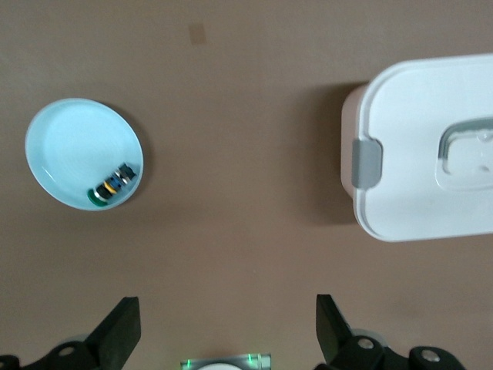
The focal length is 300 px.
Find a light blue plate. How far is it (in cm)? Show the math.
Position in the image: (79, 140)
Edge pixels: (26, 154), (142, 154)
Size in pixels = 142 - 26 = 116 px
True size ≈ 18.5 cm
Distance from the camera = focal length × true size / size in pixels = 300 × 18.5 / 116 = 47.8 cm
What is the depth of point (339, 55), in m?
0.481
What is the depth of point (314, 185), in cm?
54.4
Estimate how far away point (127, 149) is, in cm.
50.3
